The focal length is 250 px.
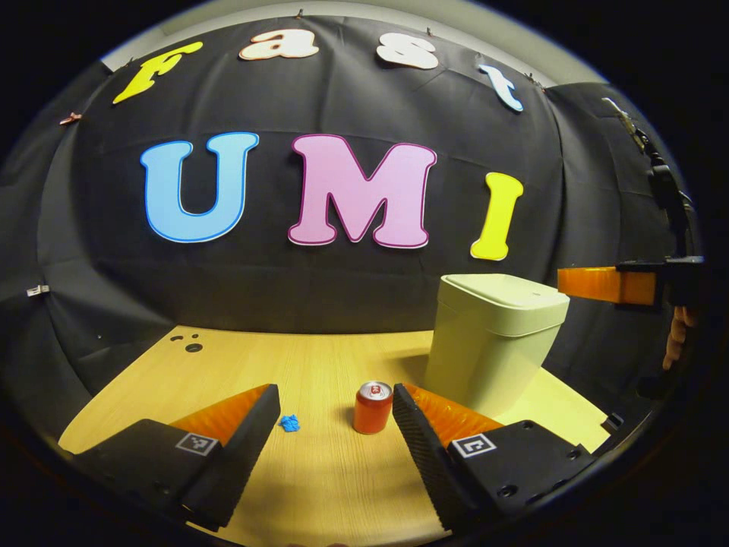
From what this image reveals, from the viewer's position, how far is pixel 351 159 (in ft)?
1.779

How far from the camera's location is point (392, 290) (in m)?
0.685

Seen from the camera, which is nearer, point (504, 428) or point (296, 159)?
point (504, 428)

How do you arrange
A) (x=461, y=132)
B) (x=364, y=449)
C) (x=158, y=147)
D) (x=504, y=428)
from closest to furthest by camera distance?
(x=504, y=428) < (x=364, y=449) < (x=158, y=147) < (x=461, y=132)

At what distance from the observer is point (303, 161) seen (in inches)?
20.67

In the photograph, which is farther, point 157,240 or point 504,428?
point 157,240

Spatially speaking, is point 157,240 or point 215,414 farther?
point 157,240

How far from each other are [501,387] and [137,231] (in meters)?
0.929

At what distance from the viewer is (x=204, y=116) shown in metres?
0.409

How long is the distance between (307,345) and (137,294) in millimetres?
589

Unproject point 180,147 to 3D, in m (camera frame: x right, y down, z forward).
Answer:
(-0.459, -0.383, 0.413)

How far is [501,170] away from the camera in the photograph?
61.5 centimetres

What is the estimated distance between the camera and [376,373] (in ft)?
1.804

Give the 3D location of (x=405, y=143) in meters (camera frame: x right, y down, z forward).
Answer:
(0.117, -0.386, 0.550)

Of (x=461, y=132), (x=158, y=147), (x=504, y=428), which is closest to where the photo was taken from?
(x=504, y=428)

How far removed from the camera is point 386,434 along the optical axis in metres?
0.348

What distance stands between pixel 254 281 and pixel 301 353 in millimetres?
259

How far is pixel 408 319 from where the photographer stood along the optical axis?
72.5 cm

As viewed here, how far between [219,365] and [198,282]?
0.882ft

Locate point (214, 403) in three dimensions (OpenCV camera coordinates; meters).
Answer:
(-0.296, 0.301, 0.358)

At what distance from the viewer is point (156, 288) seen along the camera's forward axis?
53.0 centimetres

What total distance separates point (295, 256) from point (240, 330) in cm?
32.6

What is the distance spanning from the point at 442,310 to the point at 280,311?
44.5 centimetres
